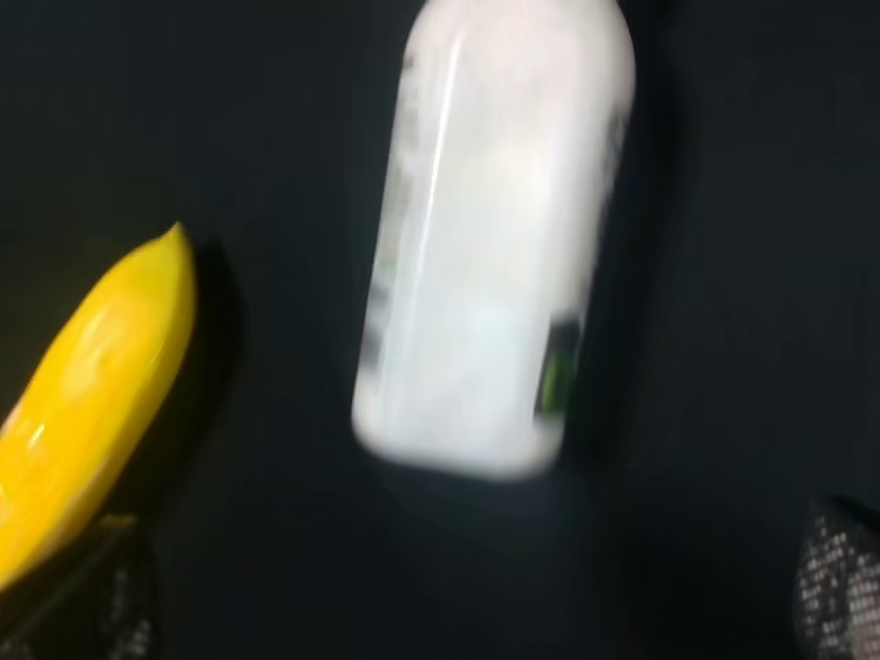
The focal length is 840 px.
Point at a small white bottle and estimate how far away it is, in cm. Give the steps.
Location: (517, 88)
Edges: (382, 214), (597, 246)
Size in pixels = √((597 - 382)² + (246 - 214)²) = 217 px
True size ≈ 5.4 cm
Distance = focal length × true size / size in pixels = 840 × 5.4 / 217 = 20.9 cm
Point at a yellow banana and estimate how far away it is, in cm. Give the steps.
Location: (105, 374)
Edges: (35, 373), (139, 437)
Size in pixels = √((139 - 35)² + (437 - 373)²) = 122 px
True size ≈ 3.2 cm
Distance = focal length × true size / size in pixels = 840 × 3.2 / 122 = 22.0 cm
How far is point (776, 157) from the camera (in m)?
0.233
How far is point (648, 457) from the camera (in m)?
0.246
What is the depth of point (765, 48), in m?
0.229
